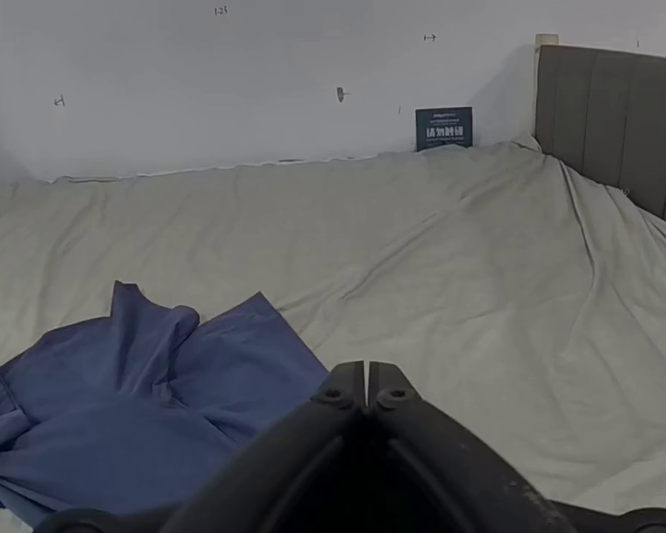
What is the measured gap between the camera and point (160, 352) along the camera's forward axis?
0.455 m

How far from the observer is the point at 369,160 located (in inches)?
43.15

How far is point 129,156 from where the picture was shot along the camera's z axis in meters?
1.258

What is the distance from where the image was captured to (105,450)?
356 millimetres

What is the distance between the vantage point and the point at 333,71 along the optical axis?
110.7 cm

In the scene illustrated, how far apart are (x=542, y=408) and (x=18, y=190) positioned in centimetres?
148.7

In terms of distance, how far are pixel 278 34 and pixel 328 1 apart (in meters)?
0.173

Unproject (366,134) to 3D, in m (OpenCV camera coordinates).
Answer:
(0.097, -0.389, 1.197)

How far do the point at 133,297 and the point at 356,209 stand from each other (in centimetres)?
44.2

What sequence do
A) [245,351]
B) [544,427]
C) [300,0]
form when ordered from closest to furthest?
1. [544,427]
2. [245,351]
3. [300,0]

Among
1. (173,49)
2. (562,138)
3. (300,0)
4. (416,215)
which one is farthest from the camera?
(173,49)

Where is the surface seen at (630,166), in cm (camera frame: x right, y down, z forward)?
(53.8, -16.1, 61.6)

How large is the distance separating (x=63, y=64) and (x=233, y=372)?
4.199ft

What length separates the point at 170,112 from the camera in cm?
118.3

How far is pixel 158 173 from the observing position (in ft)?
4.204

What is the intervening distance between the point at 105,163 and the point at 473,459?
4.896 feet

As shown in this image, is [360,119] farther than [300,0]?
Yes

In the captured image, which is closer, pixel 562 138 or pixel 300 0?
pixel 562 138

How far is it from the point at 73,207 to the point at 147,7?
2.076ft

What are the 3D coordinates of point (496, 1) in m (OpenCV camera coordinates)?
(0.466, -0.749, 0.971)

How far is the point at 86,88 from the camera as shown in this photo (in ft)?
3.764

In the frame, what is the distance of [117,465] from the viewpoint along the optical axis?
13.50 inches

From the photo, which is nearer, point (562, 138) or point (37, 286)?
point (37, 286)
